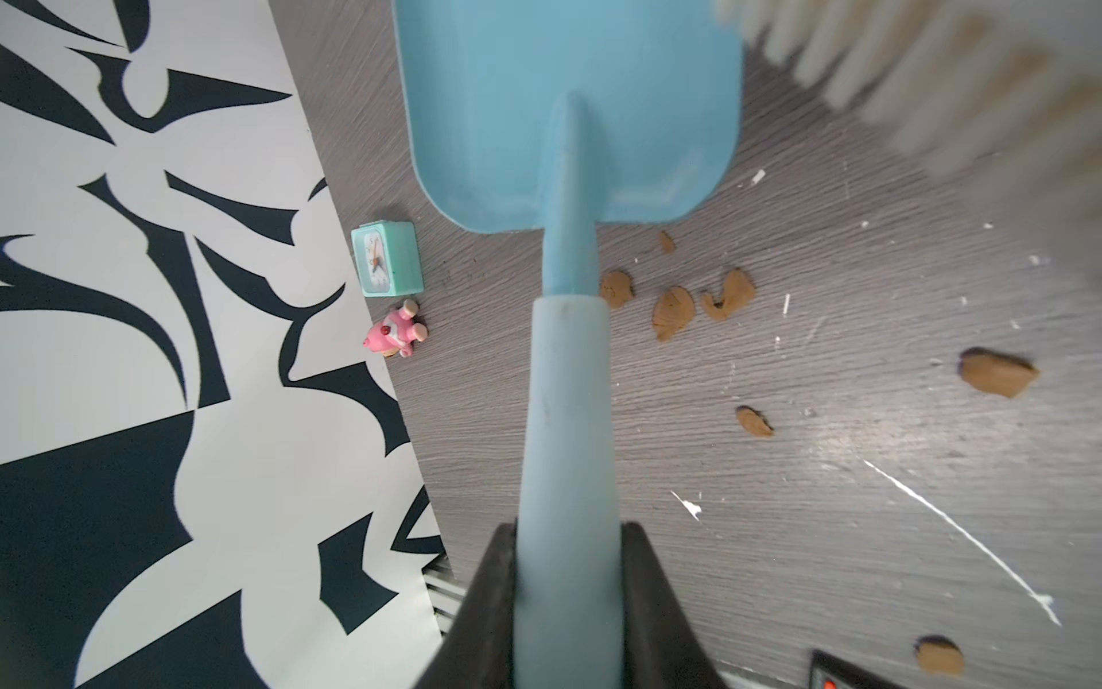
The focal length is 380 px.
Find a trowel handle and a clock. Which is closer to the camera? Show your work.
Trowel handle: at (568, 618), depth ≈ 6.4 cm
Clock: at (384, 242), depth ≈ 32.1 cm
Compare the depths: 6.4 < 32.1
Answer: trowel handle
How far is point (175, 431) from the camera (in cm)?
34.3
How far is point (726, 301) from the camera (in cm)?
19.3
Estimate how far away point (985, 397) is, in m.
0.146
